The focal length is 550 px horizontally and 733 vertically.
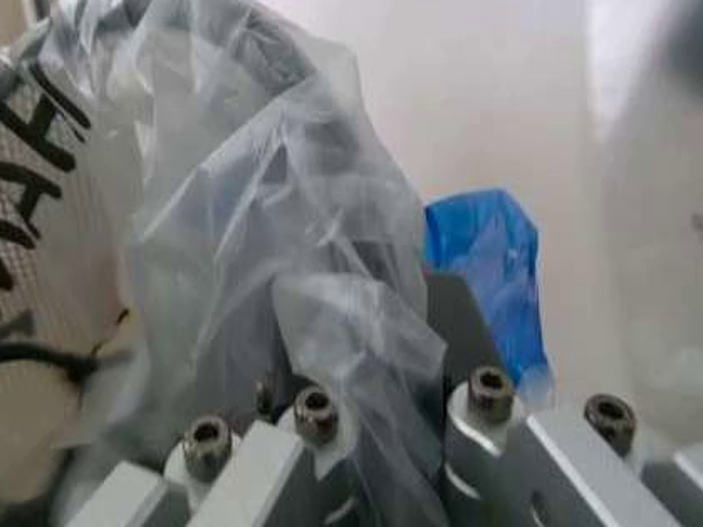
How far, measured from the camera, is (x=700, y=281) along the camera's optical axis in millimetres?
362

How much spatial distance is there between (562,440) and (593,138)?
1.220 ft

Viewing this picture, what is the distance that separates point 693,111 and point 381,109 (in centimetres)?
25.8

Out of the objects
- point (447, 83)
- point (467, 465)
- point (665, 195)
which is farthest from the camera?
point (447, 83)

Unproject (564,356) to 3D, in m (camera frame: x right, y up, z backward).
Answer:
(0.170, -0.056, -0.457)

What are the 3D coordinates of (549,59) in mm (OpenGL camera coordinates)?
(147, 115, -421)

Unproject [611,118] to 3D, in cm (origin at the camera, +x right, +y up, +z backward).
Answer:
(16.8, 7.1, -37.0)

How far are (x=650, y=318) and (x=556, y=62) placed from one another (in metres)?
0.152

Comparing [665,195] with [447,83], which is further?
[447,83]

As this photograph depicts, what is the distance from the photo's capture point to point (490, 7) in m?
0.443

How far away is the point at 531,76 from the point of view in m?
0.433

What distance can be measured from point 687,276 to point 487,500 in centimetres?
32.9

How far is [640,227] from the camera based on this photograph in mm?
370

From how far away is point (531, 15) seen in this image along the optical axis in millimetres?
425

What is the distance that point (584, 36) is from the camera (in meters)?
0.403

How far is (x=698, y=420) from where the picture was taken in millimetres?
378

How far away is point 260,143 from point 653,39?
325mm

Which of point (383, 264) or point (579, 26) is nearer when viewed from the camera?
point (383, 264)

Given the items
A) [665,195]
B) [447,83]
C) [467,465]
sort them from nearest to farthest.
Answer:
[467,465] → [665,195] → [447,83]

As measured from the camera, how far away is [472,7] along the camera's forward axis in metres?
0.452

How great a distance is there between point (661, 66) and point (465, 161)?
0.160 meters

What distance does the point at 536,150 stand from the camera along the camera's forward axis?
441 millimetres
